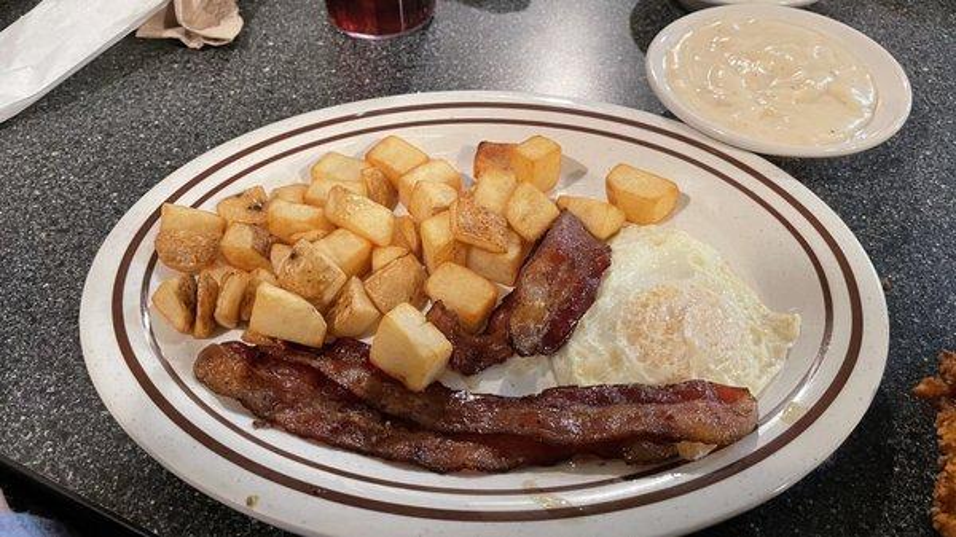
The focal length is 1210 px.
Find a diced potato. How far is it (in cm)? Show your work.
Position in the image: (410, 348)
Opposite edges: (386, 314), (434, 380)
Apparent span = √((434 − 386)² + (380 − 314)²) = 82 px
Actual span ≈ 2.8 cm
Depth = focal length × actual span ÷ apparent span = 1210 × 2.8 ÷ 82 = 41.3 cm
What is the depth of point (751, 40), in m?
0.58
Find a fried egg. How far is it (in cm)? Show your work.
Position in the image: (673, 319)
Opposite edges: (583, 316), (797, 325)
Apparent span = √((797 − 583)² + (325 − 316)²) = 214 px
Actual span ≈ 7.9 cm
Depth = focal length × actual span ÷ apparent span = 1210 × 7.9 ÷ 214 = 44.7 cm
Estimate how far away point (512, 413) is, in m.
0.41
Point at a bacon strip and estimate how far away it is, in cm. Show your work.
Position in the image: (548, 407)
Opposite edges: (276, 349), (754, 426)
Apparent span = √((754 − 276)² + (426 − 349)²) = 484 px
Actual span ≈ 16.3 cm
Depth = focal length × actual span ÷ apparent span = 1210 × 16.3 ÷ 484 = 40.8 cm
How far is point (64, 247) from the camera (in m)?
0.50
